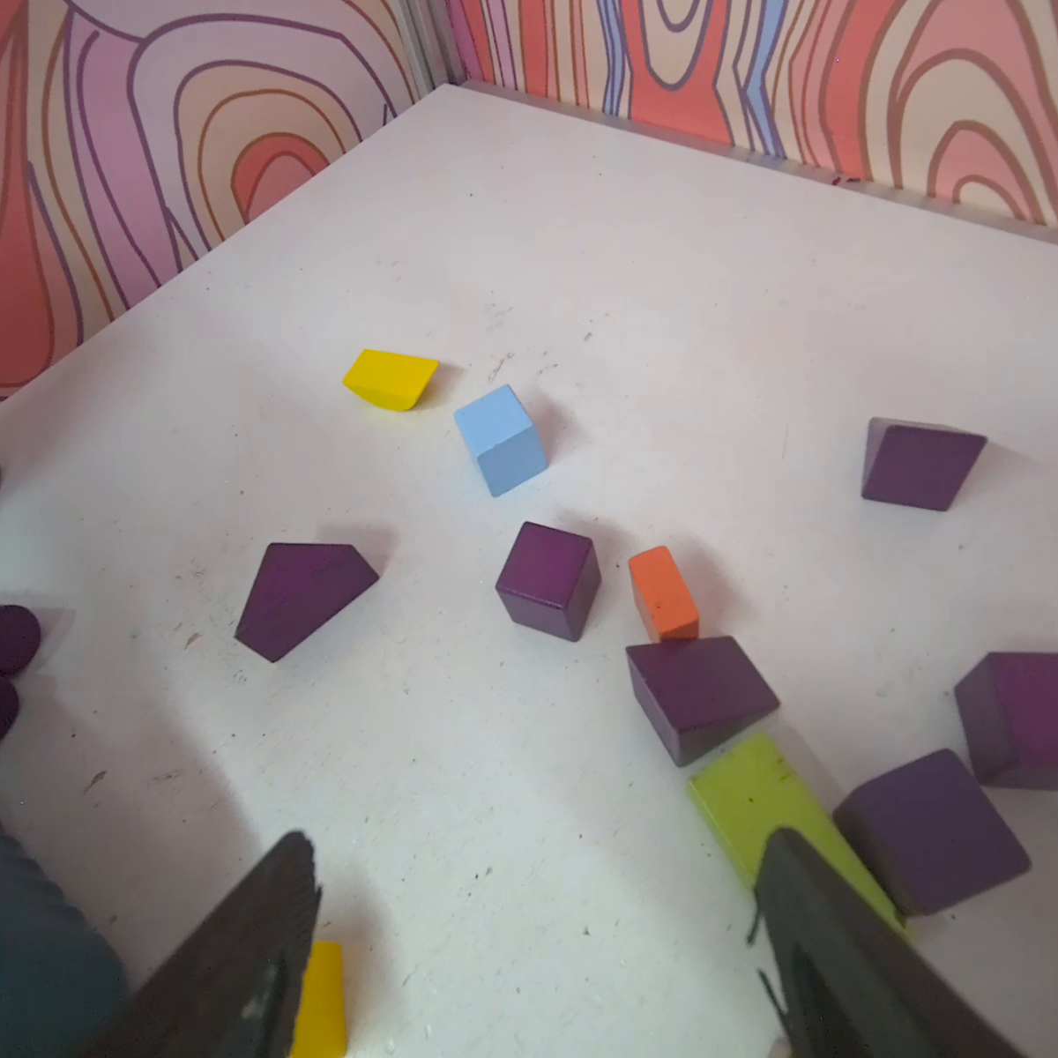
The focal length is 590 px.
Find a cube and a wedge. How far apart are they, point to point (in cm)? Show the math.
Cube: at (550, 579), depth ≈ 22.2 cm
Wedge: at (302, 596), depth ≈ 25.4 cm
Gap across the image ≈ 10.6 cm
Depth gap = 25.4 − 22.2 = 3.2 cm
Distance = √(gap across the image² + depth gap²) = √(10.6² + 3.2²) = 11.1 cm
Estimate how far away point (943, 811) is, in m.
0.16
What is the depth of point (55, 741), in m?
0.27
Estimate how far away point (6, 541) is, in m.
0.35
